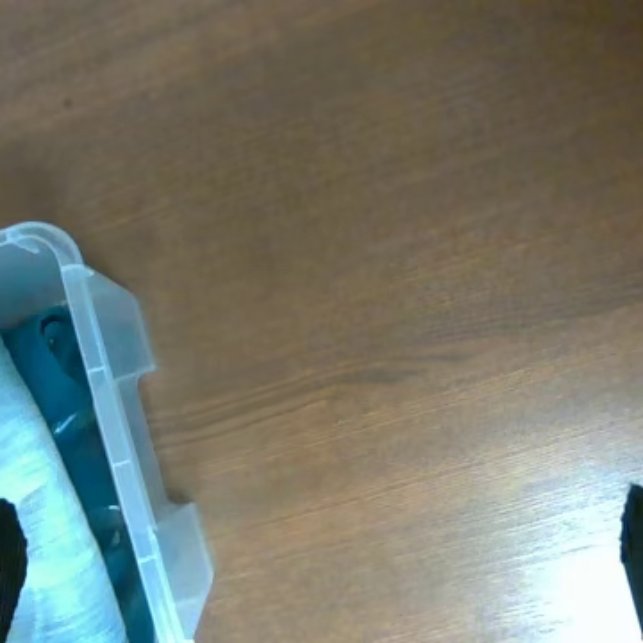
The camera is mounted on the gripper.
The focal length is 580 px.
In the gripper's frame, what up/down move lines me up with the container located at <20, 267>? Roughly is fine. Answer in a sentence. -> For the arm to point straight at the container located at <20, 267>, its up/down shift in the gripper frame is 2 inches down.
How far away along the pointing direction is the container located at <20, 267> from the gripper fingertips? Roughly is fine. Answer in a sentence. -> The container located at <20, 267> lies ahead of the gripper tips, along the gripper axis, by 10 inches.
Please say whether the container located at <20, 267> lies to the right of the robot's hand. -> no
